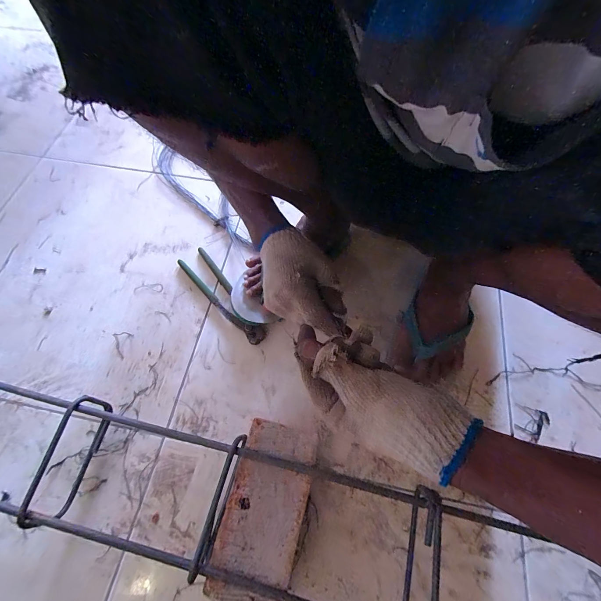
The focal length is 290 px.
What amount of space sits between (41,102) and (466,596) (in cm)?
129.0

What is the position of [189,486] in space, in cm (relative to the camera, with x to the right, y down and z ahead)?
(-15.3, 25.7, 40.4)

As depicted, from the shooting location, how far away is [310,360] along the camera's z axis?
0.243m

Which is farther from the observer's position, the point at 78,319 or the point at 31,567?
the point at 78,319

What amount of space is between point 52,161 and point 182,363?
587 millimetres

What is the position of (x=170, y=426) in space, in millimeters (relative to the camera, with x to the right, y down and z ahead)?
(-193, 187, 435)

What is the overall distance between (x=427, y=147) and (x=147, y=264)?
506 millimetres

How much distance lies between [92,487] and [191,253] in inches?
15.38

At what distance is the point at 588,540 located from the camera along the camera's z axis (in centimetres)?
17.1

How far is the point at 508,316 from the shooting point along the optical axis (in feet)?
1.640

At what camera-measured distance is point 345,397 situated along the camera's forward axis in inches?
9.19

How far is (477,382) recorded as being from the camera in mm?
461

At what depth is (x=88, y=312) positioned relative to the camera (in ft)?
1.665

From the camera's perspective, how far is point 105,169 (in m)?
0.649

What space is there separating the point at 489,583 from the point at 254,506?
12.18 inches

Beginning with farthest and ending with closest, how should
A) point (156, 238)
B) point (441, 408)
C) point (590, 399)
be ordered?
point (156, 238) > point (590, 399) > point (441, 408)

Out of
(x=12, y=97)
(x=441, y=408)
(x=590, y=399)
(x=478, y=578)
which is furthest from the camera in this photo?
(x=12, y=97)

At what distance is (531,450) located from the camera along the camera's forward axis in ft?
0.690

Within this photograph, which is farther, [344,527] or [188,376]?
[188,376]

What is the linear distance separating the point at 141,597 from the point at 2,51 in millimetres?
1353

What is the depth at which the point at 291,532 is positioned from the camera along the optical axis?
1.034 feet

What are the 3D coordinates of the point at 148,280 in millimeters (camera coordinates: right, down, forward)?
(-279, -36, 536)

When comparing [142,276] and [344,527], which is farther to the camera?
[142,276]
